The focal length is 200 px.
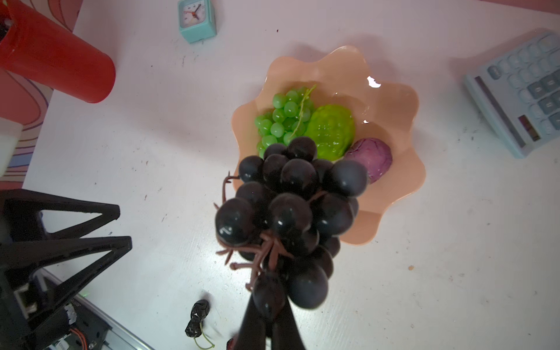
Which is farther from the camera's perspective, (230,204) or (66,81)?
(66,81)

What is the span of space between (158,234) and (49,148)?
13.45 inches

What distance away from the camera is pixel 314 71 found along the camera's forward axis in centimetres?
28.3

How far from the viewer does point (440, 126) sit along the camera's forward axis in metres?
0.287

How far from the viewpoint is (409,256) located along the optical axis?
0.941 ft

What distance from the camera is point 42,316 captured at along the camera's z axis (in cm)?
15.0

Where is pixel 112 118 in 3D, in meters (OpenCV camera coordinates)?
(-0.331, -0.110, 0.413)

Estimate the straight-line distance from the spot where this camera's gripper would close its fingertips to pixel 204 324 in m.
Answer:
0.343

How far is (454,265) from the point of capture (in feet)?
0.902

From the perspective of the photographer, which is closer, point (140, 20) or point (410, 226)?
point (410, 226)

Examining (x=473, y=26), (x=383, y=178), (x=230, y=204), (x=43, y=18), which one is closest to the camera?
(x=230, y=204)

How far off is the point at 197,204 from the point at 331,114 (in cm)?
26.9

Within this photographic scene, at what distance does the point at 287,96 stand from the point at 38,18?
411 millimetres

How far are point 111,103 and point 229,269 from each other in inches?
15.86

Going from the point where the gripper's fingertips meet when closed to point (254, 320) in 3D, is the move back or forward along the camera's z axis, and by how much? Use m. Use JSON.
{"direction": "back", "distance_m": 0.028}

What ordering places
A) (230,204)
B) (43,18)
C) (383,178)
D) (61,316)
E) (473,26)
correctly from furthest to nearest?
(61,316), (43,18), (473,26), (383,178), (230,204)

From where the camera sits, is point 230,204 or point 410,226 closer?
point 230,204

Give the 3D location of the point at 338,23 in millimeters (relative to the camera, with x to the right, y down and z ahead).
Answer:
(115, -235, 326)

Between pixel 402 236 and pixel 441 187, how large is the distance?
0.086 meters

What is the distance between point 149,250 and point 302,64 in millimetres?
411

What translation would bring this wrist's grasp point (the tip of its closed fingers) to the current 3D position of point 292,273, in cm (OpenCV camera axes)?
(1.1, -1.2, -1.2)

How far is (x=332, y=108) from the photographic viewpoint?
25.3cm

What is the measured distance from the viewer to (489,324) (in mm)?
263

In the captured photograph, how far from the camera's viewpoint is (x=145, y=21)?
0.408 metres

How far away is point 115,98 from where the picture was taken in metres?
0.414

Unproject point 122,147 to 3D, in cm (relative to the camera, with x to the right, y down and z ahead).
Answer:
(-30.3, -5.2, 40.4)

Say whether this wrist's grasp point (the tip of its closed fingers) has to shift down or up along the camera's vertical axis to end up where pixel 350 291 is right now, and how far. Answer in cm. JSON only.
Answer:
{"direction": "down", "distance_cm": 11.8}
